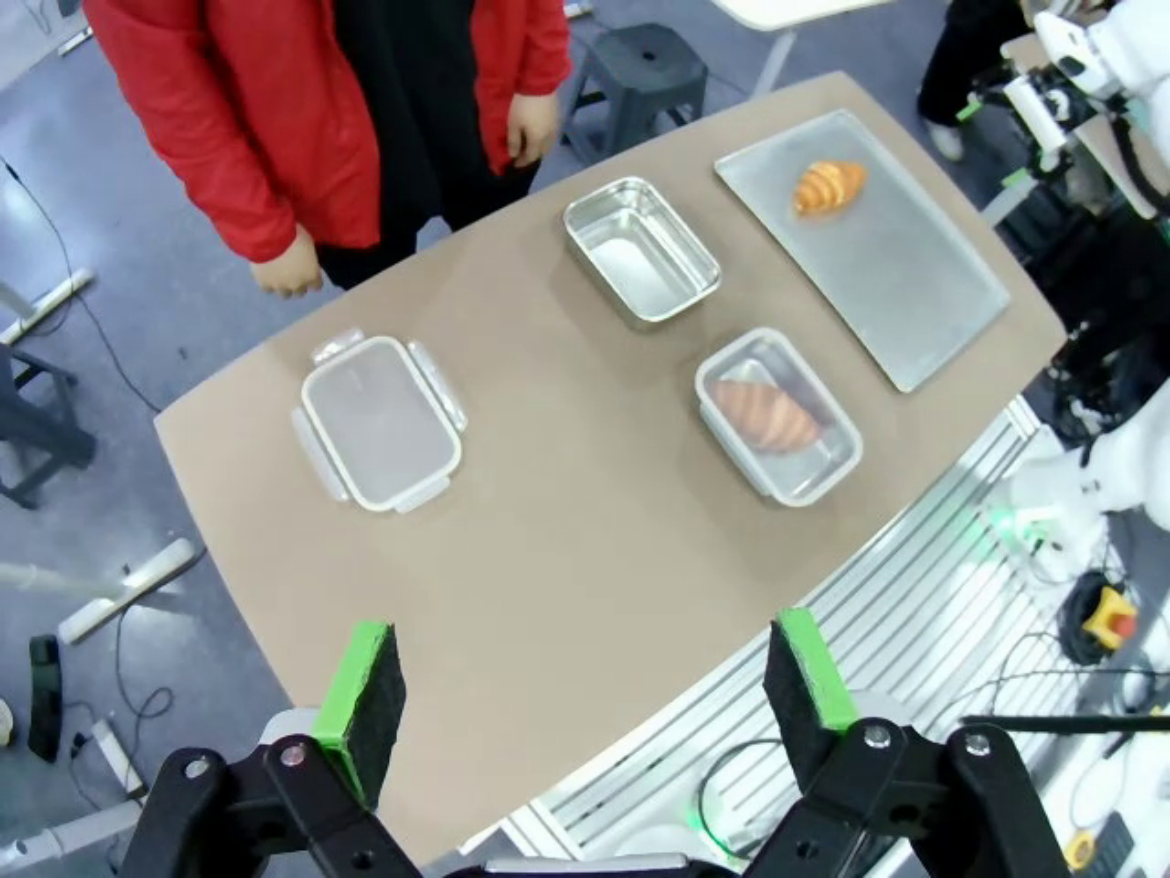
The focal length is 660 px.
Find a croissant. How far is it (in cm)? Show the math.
Pixel: (765, 416)
Opposite edges: (730, 380), (799, 449)
Size in pixels = √((799 − 730)² + (449 − 380)²) = 98 px
True size ≈ 11.3 cm
Depth = focal length × true size / size in pixels = 660 × 11.3 / 98 = 76.1 cm
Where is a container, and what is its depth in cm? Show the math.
Pixel: (761, 357)
Opposite edges: (722, 349), (830, 490)
Size in pixels = √((830 − 722)² + (490 − 349)²) = 178 px
True size ≈ 19.5 cm
Depth = focal length × true size / size in pixels = 660 × 19.5 / 178 = 72.3 cm
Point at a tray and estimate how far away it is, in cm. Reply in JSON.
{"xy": [900, 273], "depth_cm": 84.7}
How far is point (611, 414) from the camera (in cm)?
74.1
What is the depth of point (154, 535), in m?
1.450
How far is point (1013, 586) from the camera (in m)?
0.883
